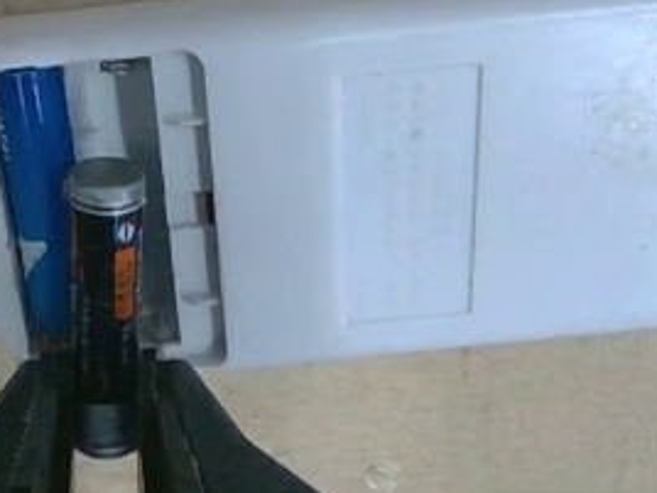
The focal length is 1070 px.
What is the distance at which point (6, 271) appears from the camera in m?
0.14

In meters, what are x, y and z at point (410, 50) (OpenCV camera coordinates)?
(0.010, -0.024, 0.133)

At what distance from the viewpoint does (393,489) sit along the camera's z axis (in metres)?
0.20

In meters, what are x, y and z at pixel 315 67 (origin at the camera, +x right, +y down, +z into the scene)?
(-0.002, -0.022, 0.132)

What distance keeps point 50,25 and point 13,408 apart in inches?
2.01

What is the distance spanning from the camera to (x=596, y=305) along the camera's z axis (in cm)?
15.9

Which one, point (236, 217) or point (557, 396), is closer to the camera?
point (236, 217)

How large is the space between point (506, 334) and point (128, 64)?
0.220 feet

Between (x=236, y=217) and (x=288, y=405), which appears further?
(x=288, y=405)

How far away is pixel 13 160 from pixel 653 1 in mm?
82

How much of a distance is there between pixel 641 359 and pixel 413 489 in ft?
0.14

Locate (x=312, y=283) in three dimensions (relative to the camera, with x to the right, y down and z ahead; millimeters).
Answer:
(-3, 5, 149)

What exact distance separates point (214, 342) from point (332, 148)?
0.03 meters

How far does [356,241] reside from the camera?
146mm

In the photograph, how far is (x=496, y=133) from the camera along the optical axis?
141 millimetres

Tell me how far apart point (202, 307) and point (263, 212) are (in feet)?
0.06

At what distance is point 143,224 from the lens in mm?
142

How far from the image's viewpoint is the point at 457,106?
0.14 meters

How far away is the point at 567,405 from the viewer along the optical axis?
19.4 centimetres

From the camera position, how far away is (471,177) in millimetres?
144
